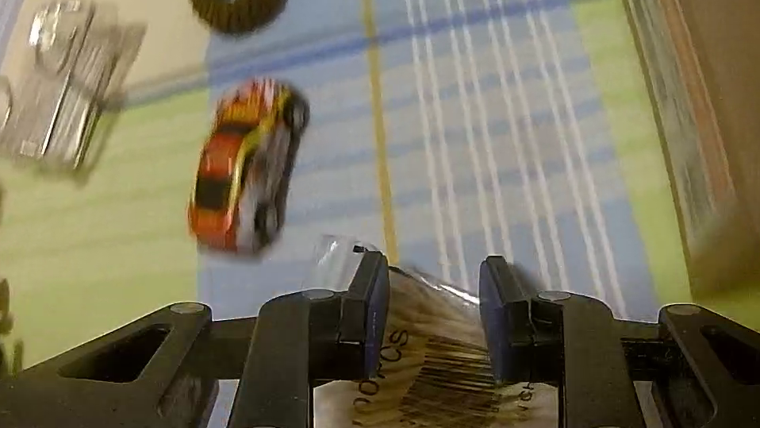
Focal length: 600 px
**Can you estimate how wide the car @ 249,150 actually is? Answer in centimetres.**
around 2.9 cm

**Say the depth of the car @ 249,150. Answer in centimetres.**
around 18.1 cm

